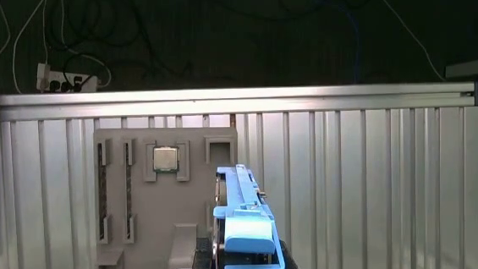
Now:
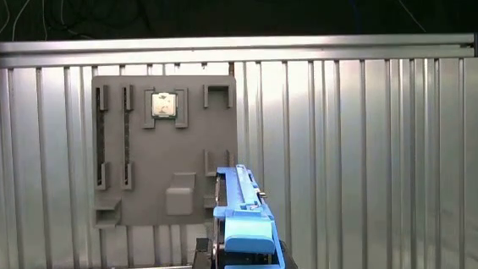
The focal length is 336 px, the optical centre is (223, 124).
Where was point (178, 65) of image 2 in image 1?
[179, 117]
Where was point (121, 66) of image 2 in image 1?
[123, 118]
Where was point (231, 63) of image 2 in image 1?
[232, 114]
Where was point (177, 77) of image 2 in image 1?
[178, 130]
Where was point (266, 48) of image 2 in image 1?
[268, 99]
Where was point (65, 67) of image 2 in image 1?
[67, 119]
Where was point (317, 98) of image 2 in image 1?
[318, 149]
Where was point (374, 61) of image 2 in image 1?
[375, 111]
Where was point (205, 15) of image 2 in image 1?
[205, 35]
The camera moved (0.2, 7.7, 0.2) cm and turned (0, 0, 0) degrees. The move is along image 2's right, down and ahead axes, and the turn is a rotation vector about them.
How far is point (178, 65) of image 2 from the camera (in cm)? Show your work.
Same point in image 1: (179, 117)
Lens distortion: small
Without the rotation = (179, 117) rotated by (0, 0, 0) degrees = (179, 117)
Shift in y = 117 - 65 = 52 px
Pixels from centre = 117 - 124 = -7 px
Depth = (focal length × move down - pixels from centre × move ahead) / shift = (336 × 7.7 - (-7) × 0.2) / 52 = (2587.2 - (-1.4)) / 52 = 2588.6 / 52 = 49.8 cm
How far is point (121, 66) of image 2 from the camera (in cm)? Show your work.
Same point in image 1: (123, 118)
Lens distortion: small
Without the rotation = (123, 118) rotated by (0, 0, 0) degrees = (123, 118)
Shift in y = 118 - 66 = 52 px
Pixels from centre = 118 - 124 = -6 px
Depth = (focal length × move down - pixels from centre × move ahead) / shift = (336 × 7.7 - (-6) × 0.2) / 52 = (2587.2 - (-1.2)) / 52 = 2588.4 / 52 = 49.8 cm
